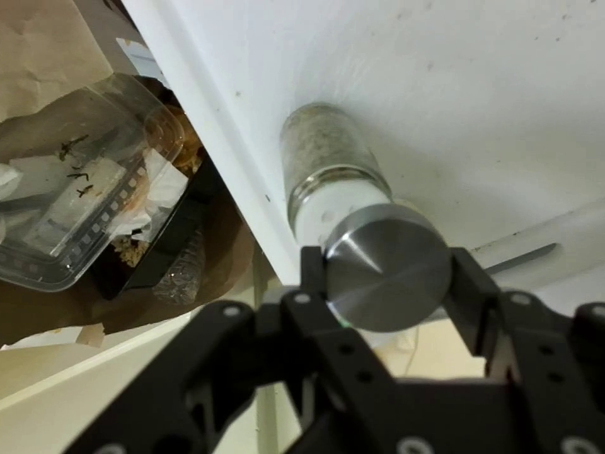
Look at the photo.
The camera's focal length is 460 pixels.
Q: How far is the metal lid at 388,268 from where the picture was taken? Tell me briefly.
A: 150 millimetres from the camera.
Q: Okay, the spot at 41,338 versus the spot at 395,149: which one's closer to the camera? Tell me briefly.
A: Closer: the spot at 395,149
Q: How far is the spot at 395,149 to the metal lid at 388,268? Tell me briefly.
A: 125 millimetres
Q: Which sits in front relative to the camera, the white board at 489,82 or the spot at 68,394? Tell me briefly.
A: The white board at 489,82 is the nearer one.
Q: Which object lies further away from the lens, the spot at 490,119 or the spot at 82,122? Tell me briefly.
A: The farther one is the spot at 82,122.
